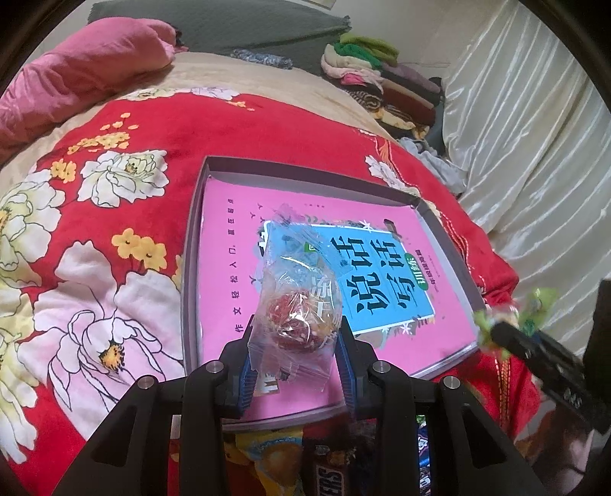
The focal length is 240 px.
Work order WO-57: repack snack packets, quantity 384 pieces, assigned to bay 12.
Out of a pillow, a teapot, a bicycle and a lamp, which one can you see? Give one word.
Pillow
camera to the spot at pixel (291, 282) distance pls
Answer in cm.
10.7
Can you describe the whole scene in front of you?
I'm looking at a bed with a bright floral cover, and a shallow dark-edged box with a pink printed base sits on it. My black gripper is holding a clear plastic packet over the box. Behind it are a pink pillow, a pile of folded clothes and a pale curtain.
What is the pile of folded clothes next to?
The pile of folded clothes is next to the pale, shiny curtain.
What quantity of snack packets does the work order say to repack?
The work order says to repack 384 pieces.
